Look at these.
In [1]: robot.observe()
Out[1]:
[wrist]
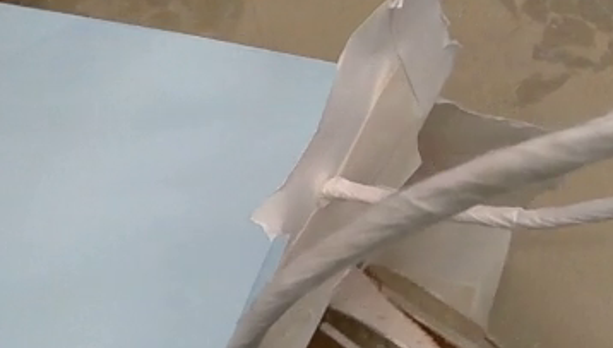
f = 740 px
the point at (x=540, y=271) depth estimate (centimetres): 36
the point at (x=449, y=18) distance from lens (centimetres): 40
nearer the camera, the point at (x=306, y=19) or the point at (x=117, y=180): point at (x=117, y=180)
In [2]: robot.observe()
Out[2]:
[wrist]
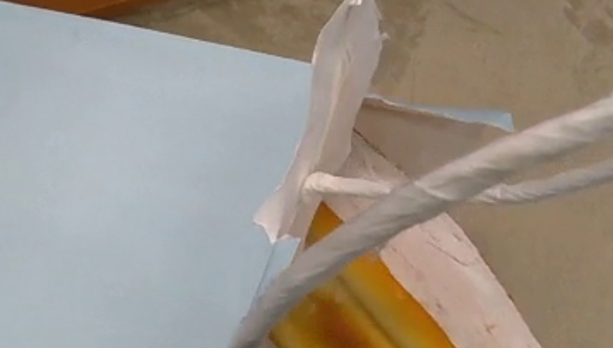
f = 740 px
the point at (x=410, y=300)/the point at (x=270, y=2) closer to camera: point at (x=410, y=300)
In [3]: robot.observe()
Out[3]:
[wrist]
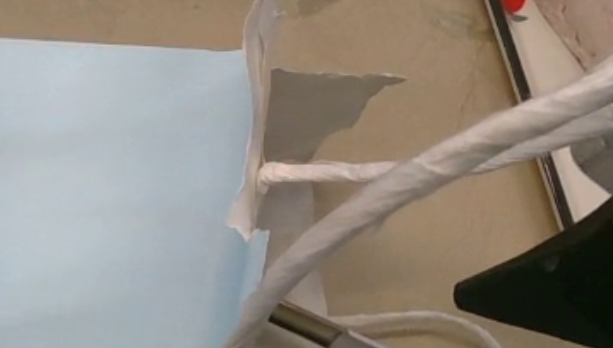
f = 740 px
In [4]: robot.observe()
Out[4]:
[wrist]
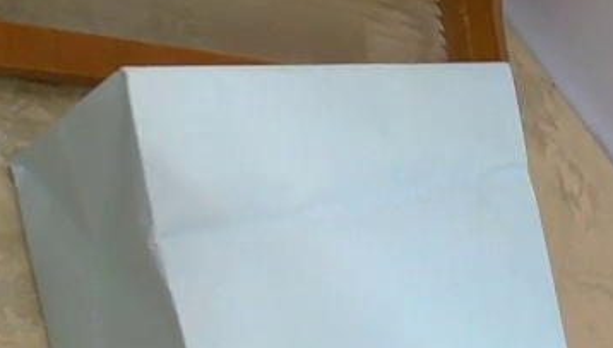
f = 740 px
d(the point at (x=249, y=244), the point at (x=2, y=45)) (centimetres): 14
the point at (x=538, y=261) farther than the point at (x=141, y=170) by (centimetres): 13
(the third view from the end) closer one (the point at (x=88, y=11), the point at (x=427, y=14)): point at (x=88, y=11)
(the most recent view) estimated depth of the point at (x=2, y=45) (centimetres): 30
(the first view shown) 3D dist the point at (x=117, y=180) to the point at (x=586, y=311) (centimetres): 23
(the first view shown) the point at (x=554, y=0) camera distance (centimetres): 41
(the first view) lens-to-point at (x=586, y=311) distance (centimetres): 35
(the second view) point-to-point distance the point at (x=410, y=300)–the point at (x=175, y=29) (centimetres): 24
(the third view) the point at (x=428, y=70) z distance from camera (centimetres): 40
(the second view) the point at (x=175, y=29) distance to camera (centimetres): 39
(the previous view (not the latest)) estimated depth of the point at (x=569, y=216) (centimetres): 36
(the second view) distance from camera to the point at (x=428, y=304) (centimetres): 21
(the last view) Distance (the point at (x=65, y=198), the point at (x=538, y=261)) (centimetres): 22
